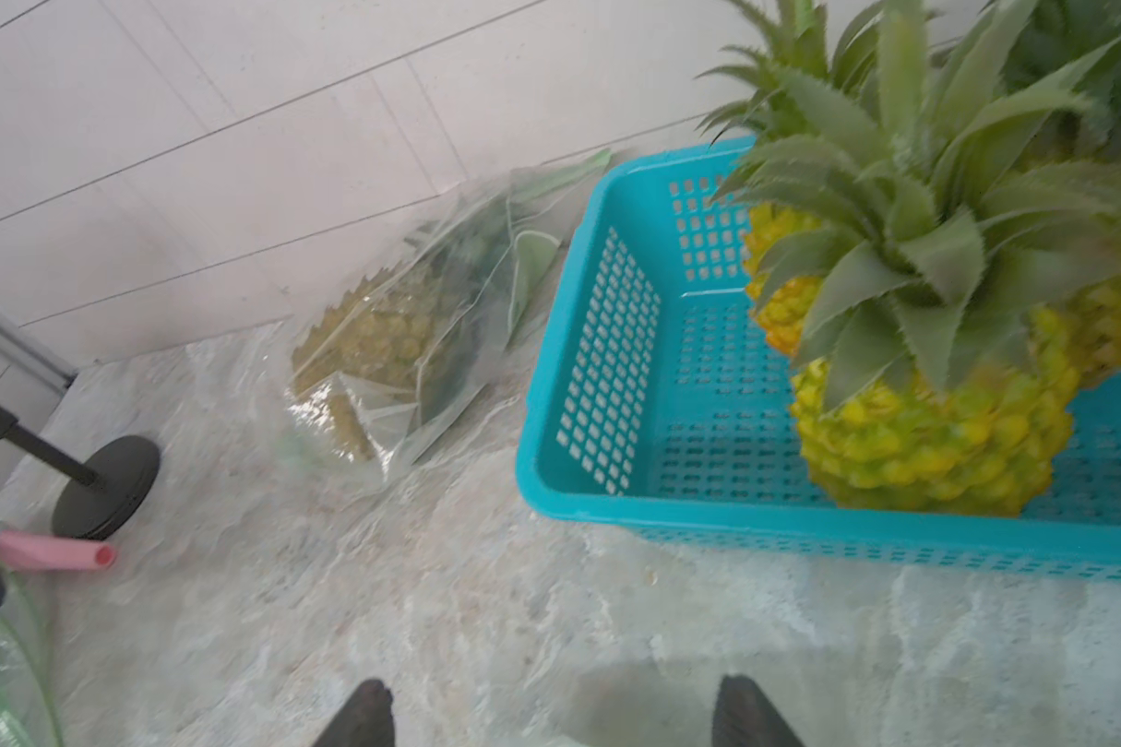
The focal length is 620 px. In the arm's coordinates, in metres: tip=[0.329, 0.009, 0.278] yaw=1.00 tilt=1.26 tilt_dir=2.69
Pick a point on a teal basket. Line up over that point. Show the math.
Teal basket: pixel (605, 338)
Where the gripper would land: below the image
Error right in the image ≈ -0.038 m
Error up in the image ≈ 0.268 m
Image right, in the arm's axes = (cos(yaw), sin(yaw)) = (cos(1.00), sin(1.00)) = (0.540, 0.841)
Image up, in the arm's axes = (-sin(yaw), cos(yaw)) = (-0.841, 0.540)
Move = error right × image right + error up × image up = -0.038 × (0.540, 0.841) + 0.268 × (-0.841, 0.540) = (-0.246, 0.113) m
New position = tip + move = (0.329, 0.009) + (-0.246, 0.113) = (0.083, 0.122) m
Length of the move = √((-0.246)² + 0.113²) = 0.271 m
Lined up before moving (within 0.02 m)? 0.271 ≥ 0.02, so no
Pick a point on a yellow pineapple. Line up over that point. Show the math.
Yellow pineapple: pixel (375, 338)
Where the gripper would land: below the image
Error right in the image ≈ -0.188 m
Error up in the image ≈ 0.274 m
Image right, in the arm's axes = (cos(yaw), sin(yaw)) = (cos(1.00), sin(1.00)) = (0.540, 0.841)
Image up, in the arm's axes = (-sin(yaw), cos(yaw)) = (-0.841, 0.540)
Move = error right × image right + error up × image up = -0.188 × (0.540, 0.841) + 0.274 × (-0.841, 0.540) = (-0.332, -0.010) m
New position = tip + move = (0.329, 0.009) + (-0.332, -0.010) = (-0.003, -0.001) m
Length of the move = √((-0.332)² + (-0.010)²) = 0.332 m
Lined up before moving (within 0.02 m)? 0.332 ≥ 0.02, so no
